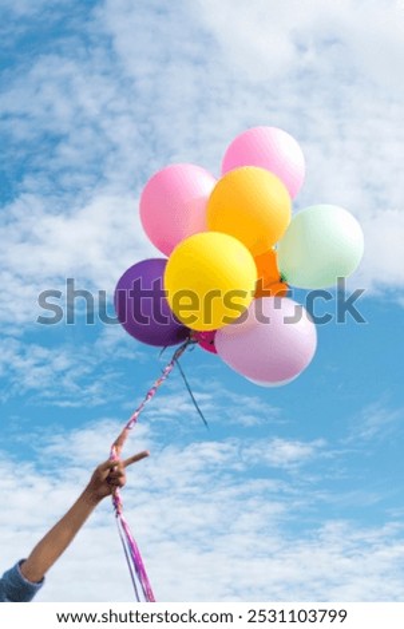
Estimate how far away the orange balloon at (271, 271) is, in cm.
489.5
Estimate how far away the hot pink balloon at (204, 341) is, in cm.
492.2
